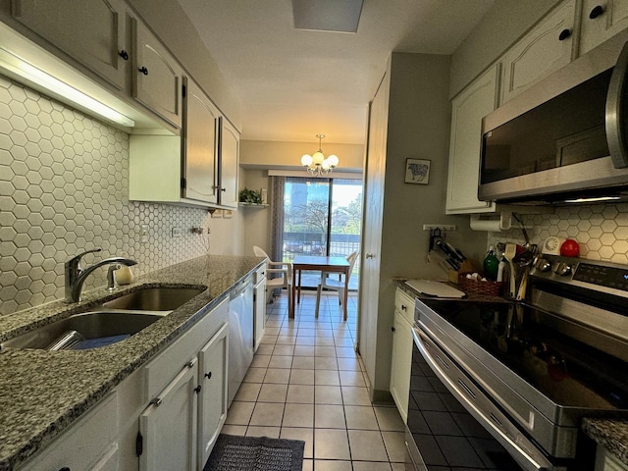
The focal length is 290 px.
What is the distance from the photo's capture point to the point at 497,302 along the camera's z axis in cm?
153

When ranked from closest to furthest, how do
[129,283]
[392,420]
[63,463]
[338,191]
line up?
[63,463] → [129,283] → [392,420] → [338,191]

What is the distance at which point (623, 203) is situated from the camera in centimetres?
114

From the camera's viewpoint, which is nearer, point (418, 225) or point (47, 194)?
point (47, 194)

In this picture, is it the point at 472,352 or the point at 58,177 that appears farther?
the point at 58,177

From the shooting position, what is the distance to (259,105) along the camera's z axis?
10.4 feet

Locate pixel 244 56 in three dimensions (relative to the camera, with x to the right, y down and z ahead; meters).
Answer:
(-0.51, -1.33, 2.18)

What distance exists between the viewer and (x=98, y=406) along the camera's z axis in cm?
68

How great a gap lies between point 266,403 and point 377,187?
5.85 ft

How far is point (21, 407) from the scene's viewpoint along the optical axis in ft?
1.89

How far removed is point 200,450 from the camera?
132cm

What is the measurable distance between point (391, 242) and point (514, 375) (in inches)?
51.4

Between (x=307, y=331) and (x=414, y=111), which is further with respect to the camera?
(x=307, y=331)

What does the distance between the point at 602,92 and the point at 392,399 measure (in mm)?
2045

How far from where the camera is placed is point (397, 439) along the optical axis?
1756 millimetres

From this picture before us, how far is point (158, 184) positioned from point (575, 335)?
209 cm

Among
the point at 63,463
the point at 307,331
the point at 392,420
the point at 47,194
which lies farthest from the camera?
the point at 307,331

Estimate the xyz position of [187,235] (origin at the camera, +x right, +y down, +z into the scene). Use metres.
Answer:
(-1.12, 0.00, 2.61)

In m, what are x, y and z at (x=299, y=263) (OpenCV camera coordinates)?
(-0.19, 0.37, 3.92)

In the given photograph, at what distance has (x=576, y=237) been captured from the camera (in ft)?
4.41

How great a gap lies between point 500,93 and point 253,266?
2.01 metres

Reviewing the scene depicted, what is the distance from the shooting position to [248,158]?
4.71 m

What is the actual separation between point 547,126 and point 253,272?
6.85 ft
